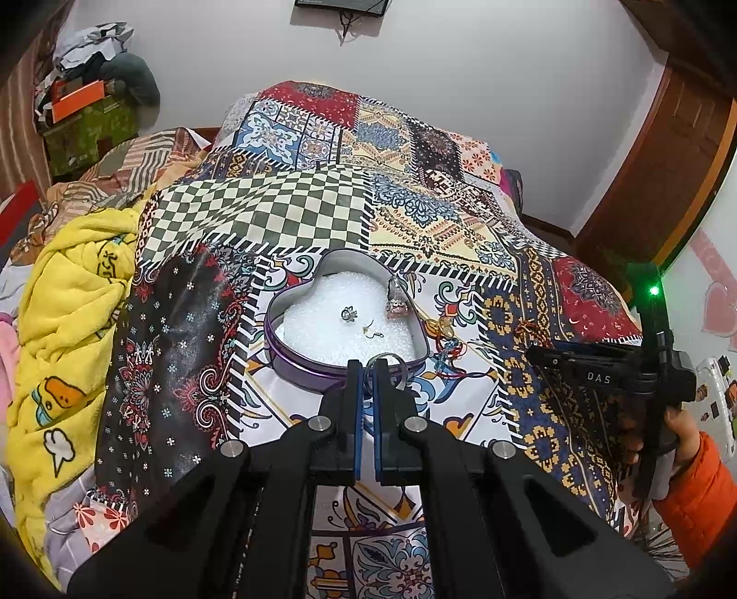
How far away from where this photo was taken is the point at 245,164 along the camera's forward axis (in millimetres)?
407

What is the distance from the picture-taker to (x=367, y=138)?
0.578m

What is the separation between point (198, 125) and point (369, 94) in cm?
92.5

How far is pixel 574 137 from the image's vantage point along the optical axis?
124.9 cm

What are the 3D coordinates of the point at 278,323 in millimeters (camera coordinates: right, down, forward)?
(-55, 16, 165)

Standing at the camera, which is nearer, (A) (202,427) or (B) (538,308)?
(A) (202,427)

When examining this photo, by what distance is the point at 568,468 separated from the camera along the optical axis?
0.525 ft

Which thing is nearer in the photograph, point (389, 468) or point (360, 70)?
point (389, 468)

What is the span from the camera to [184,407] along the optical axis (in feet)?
0.492

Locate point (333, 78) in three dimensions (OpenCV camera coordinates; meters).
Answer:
(-0.173, -1.053, 1.056)

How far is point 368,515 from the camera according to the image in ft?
0.387

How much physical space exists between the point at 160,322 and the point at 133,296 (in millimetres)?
46

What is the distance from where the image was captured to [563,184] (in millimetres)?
1550

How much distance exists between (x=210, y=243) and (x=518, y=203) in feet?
5.376

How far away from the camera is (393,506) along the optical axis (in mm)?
124

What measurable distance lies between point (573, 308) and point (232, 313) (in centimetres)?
38.6

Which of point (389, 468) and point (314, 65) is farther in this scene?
point (314, 65)
